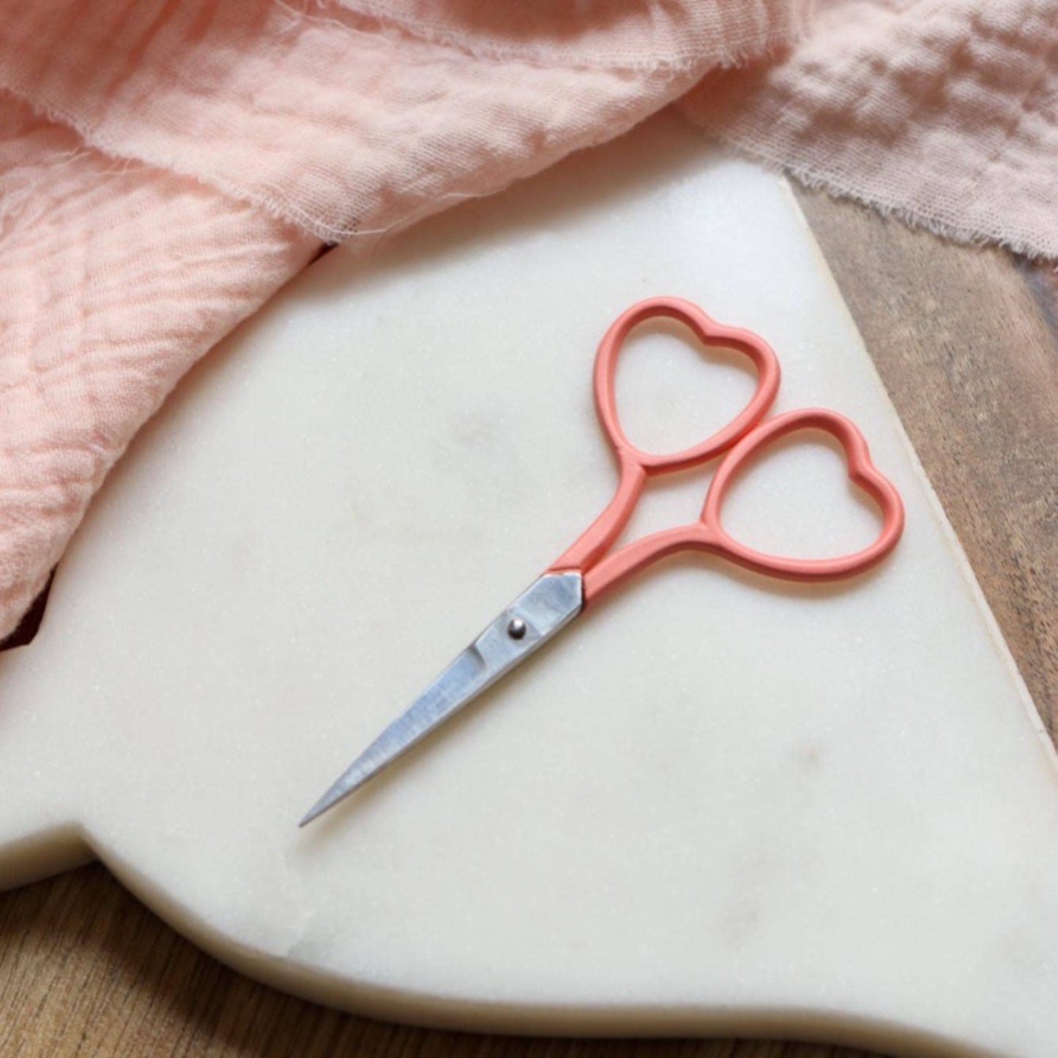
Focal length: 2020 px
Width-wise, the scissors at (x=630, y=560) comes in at 40 mm.
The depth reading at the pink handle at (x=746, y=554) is 282 mm.
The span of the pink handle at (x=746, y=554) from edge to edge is 20 mm.
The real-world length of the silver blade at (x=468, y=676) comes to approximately 51 mm.
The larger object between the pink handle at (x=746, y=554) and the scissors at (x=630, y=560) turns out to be the scissors.
